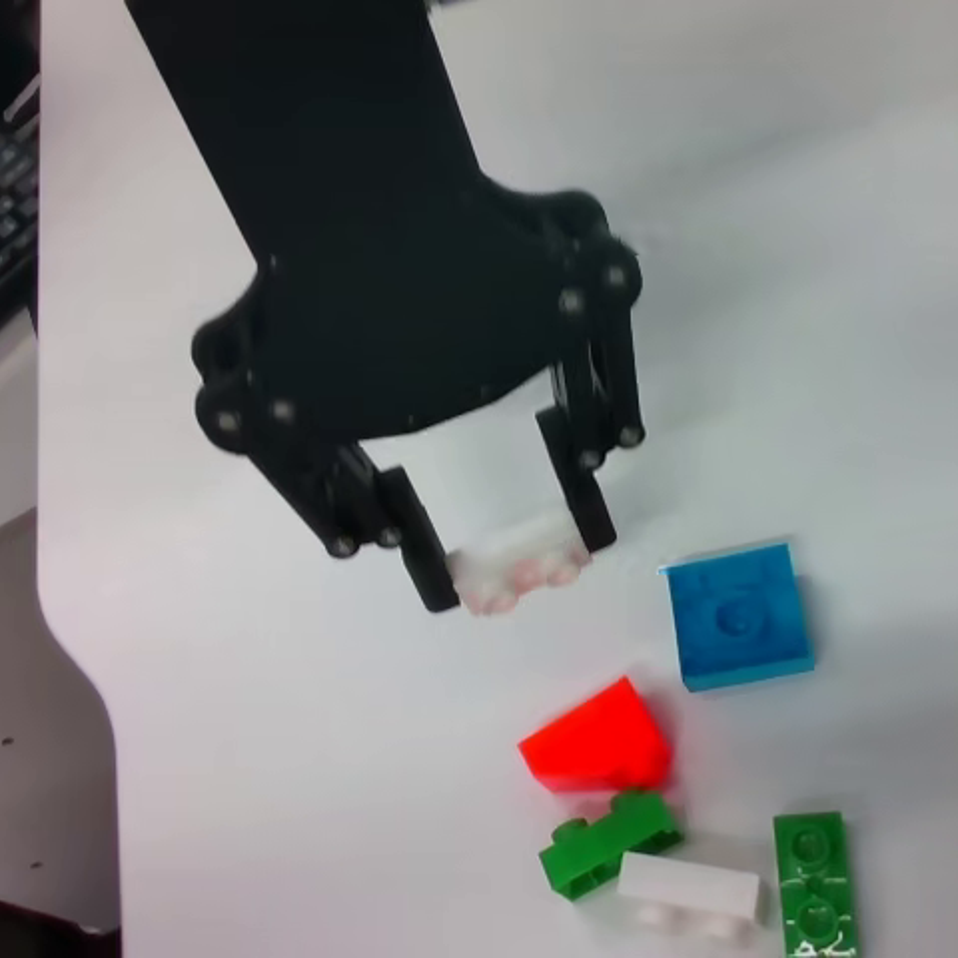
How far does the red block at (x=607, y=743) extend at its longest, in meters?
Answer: approx. 0.030 meters
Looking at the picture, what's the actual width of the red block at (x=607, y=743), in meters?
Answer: approx. 0.022 meters
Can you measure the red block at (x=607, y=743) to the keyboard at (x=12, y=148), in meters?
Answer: approx. 0.672 meters
